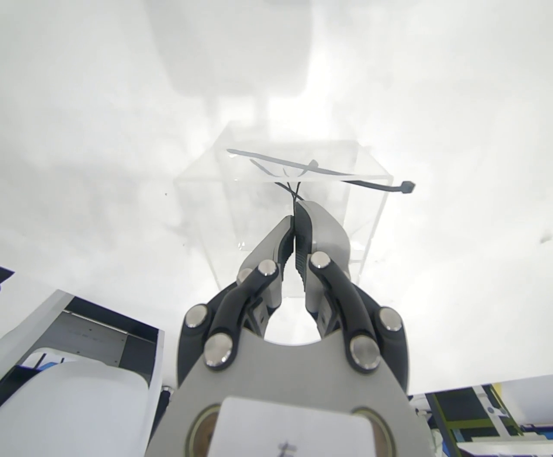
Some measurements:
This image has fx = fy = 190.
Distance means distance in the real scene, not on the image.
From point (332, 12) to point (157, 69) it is 3.3 in.
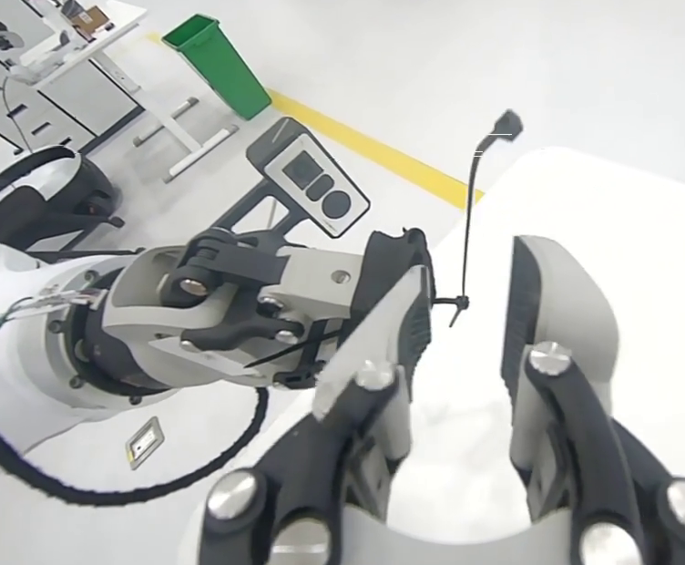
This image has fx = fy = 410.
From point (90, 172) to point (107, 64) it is 23.0 in.
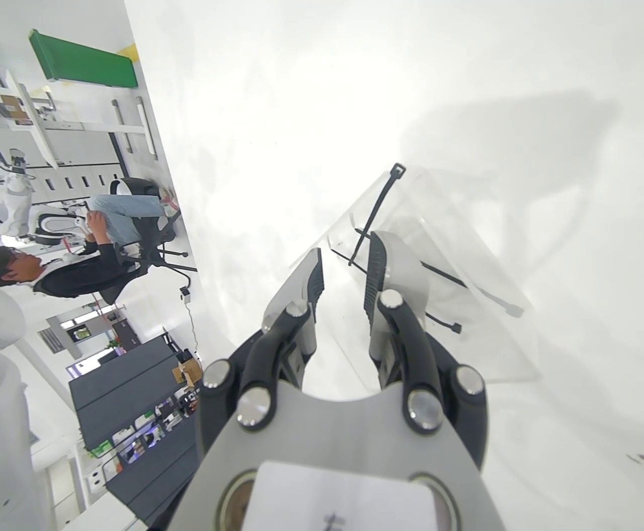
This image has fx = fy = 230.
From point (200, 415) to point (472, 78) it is 6.1 in.
